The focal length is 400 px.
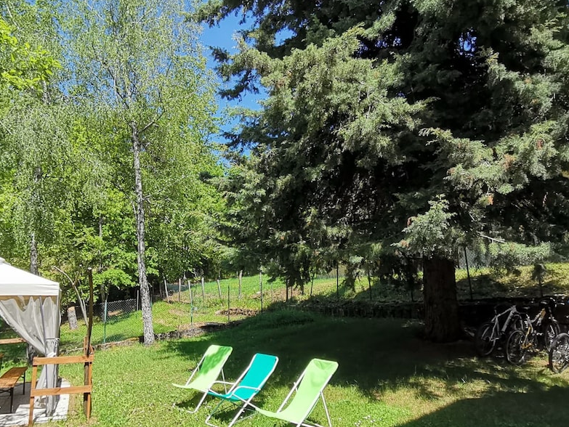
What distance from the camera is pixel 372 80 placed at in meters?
6.32

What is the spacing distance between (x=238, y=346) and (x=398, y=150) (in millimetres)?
6835

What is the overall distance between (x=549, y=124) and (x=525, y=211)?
65.5 inches

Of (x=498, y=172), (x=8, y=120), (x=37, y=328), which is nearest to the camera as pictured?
(x=498, y=172)

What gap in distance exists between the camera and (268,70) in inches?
281

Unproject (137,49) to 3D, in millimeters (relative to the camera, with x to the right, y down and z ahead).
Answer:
(-4881, -5350, 13311)

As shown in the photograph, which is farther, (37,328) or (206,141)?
(206,141)

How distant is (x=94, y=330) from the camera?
1747 centimetres

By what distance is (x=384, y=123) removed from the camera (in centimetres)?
619

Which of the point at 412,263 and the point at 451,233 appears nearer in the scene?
the point at 451,233

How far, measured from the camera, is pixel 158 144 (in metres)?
14.2

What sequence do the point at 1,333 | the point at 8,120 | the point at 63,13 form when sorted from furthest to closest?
the point at 1,333
the point at 63,13
the point at 8,120

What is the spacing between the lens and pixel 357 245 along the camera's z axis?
21.1 feet

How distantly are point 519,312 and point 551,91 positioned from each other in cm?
408

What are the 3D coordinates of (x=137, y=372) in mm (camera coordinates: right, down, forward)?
(-3463, 3744, 8874)

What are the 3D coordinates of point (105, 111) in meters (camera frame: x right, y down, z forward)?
(-5.98, -3.37, 13.14)

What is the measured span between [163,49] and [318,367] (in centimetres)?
1210

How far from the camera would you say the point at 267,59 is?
7141mm

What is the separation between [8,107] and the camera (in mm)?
11448

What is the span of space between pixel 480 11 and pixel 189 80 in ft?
33.0

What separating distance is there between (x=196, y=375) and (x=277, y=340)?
12.9 feet

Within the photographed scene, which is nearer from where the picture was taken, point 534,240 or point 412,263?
point 534,240

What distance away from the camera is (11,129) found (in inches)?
424
